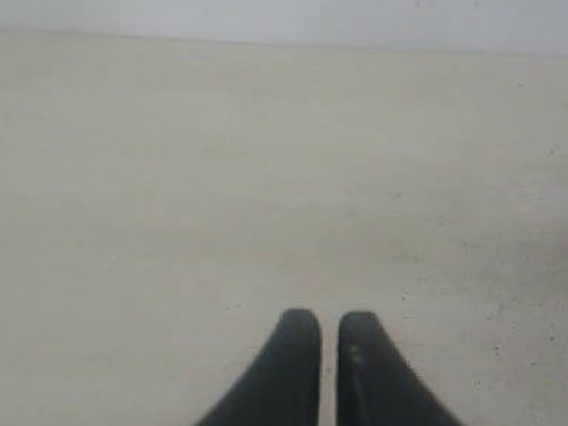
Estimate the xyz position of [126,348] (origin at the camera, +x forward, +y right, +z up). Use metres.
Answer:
(0.359, -0.075, -0.065)

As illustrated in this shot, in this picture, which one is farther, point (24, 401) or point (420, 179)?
point (420, 179)

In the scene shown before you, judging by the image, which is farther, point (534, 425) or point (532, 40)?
point (532, 40)

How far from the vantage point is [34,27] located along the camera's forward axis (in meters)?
0.66

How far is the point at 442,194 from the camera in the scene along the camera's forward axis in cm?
46.9

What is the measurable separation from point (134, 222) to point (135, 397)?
13.4 centimetres

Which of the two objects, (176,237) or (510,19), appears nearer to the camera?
(176,237)

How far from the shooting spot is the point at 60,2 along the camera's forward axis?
2.101 feet

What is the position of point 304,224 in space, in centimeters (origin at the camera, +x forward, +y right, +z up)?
(44.1, 1.3, -0.7)

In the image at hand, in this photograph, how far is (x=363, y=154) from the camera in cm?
51.0

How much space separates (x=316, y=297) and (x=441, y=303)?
0.07 metres

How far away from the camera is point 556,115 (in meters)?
0.56

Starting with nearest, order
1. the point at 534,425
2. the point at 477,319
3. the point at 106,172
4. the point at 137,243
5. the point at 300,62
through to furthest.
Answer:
the point at 534,425
the point at 477,319
the point at 137,243
the point at 106,172
the point at 300,62

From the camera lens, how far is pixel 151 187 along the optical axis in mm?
474

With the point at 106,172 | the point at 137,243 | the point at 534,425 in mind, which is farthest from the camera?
the point at 106,172

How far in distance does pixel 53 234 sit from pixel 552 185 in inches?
12.63

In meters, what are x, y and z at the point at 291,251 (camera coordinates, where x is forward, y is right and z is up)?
(0.418, 0.004, -0.022)

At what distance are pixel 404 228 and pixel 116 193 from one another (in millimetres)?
183

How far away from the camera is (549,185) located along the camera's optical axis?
48.0 centimetres

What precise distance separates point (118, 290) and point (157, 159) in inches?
5.24

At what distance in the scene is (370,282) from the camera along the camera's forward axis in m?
0.40

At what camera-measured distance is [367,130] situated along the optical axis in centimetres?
54.0

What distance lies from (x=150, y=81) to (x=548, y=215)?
333 millimetres
